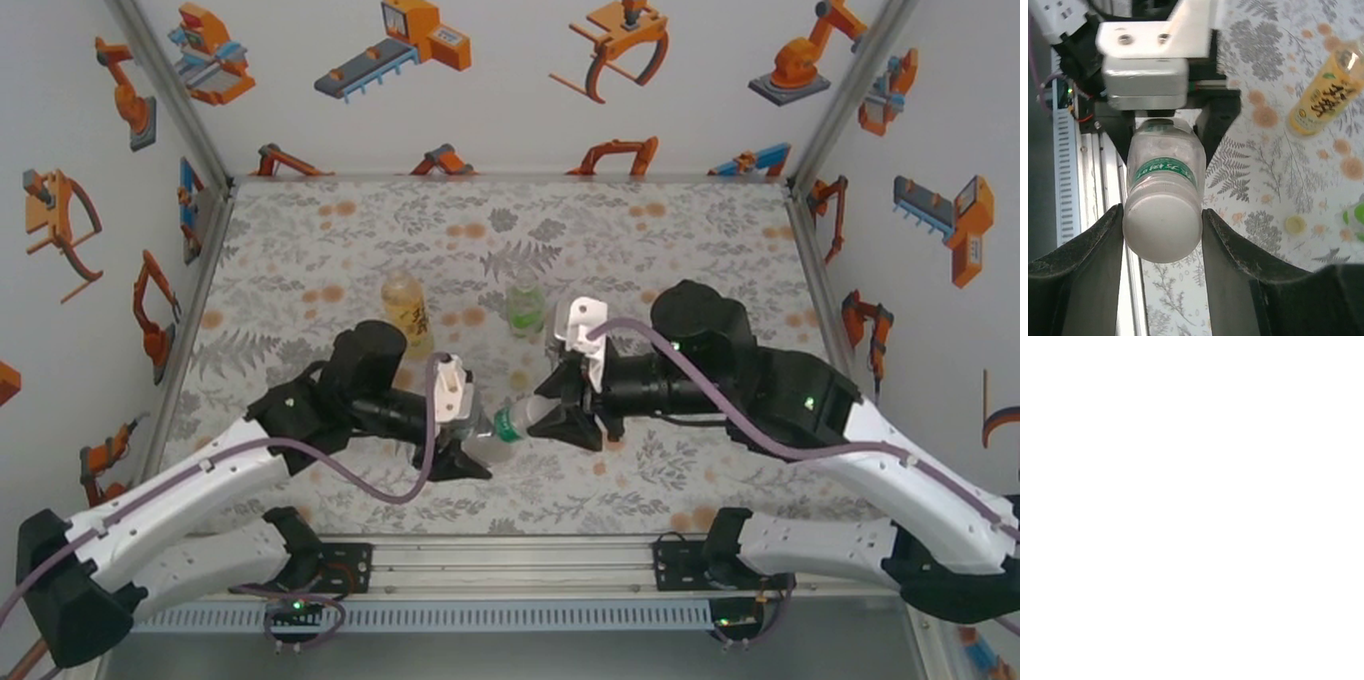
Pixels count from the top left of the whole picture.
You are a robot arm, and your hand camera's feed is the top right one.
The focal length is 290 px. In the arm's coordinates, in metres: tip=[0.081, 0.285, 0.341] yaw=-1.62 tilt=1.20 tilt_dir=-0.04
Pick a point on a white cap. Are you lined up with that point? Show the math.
White cap: at (1160, 236)
Going straight down, the gripper lands at: (1163, 212)
Offset right in the image ≈ -0.001 m
Offset up in the image ≈ -0.012 m
Image right, in the arm's axes = (cos(yaw), sin(yaw)) = (cos(-1.62), sin(-1.62)) = (-0.049, -0.999)
Image up, in the arm's axes = (-sin(yaw), cos(yaw)) = (0.999, -0.049)
Move = offset right × image right + offset up × image up = -0.001 × (-0.049, -0.999) + (-0.012) × (0.999, -0.049) = (-0.012, 0.002) m
New position = tip + move = (0.081, 0.285) + (-0.012, 0.002) = (0.069, 0.287) m
Length of the move = √((-0.012)² + 0.002²) = 0.012 m
Lined up (within 0.02 m)? 0.012 < 0.02, so yes
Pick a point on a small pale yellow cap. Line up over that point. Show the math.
Small pale yellow cap: at (1293, 223)
Going straight down, the gripper lands at: (1163, 212)
Offset right in the image ≈ 0.201 m
Offset up in the image ≈ 0.050 m, after correcting for the viewing angle (in raw pixels, the point is below the landing spot)
Image right, in the arm's axes = (cos(yaw), sin(yaw)) = (cos(-1.62), sin(-1.62)) = (-0.049, -0.999)
Image up, in the arm's axes = (-sin(yaw), cos(yaw)) = (0.999, -0.049)
Move = offset right × image right + offset up × image up = 0.201 × (-0.049, -0.999) + 0.050 × (0.999, -0.049) = (0.040, -0.203) m
New position = tip + move = (0.081, 0.285) + (0.040, -0.203) = (0.121, 0.082) m
Length of the move = √(0.040² + (-0.203)²) = 0.207 m
Lined up before the move (within 0.02 m)? 0.207 ≥ 0.02, so no
